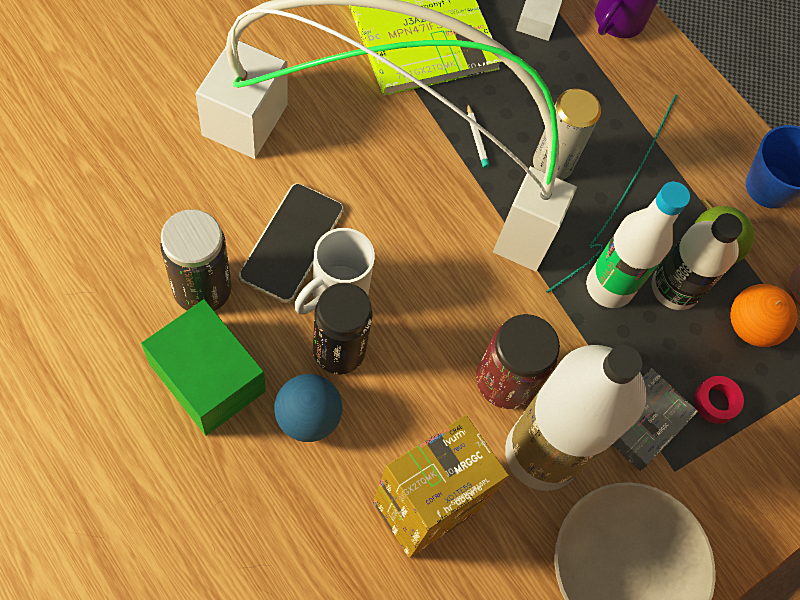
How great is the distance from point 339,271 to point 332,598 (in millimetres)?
375

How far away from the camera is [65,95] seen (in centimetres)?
128.2

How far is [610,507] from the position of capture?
1.12m

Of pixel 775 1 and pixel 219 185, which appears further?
pixel 775 1

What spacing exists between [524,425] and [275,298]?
0.33 meters

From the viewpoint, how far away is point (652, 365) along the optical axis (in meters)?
1.22

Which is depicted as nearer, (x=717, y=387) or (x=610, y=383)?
(x=610, y=383)

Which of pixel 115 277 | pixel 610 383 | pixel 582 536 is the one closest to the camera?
pixel 610 383

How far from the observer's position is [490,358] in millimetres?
1100

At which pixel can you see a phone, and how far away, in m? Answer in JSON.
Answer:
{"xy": [290, 243], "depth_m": 1.224}

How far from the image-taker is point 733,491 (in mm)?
1166

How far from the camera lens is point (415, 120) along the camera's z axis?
1317mm

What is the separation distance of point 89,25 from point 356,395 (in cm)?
60.2

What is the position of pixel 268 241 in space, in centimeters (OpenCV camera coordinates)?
(-15.7, -7.0, 122.2)

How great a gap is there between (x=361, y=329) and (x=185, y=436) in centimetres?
23.9

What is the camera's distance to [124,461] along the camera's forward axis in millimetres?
1113

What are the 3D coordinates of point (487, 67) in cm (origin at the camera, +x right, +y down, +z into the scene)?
(11.5, -30.6, 134.9)

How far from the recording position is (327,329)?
1060 millimetres
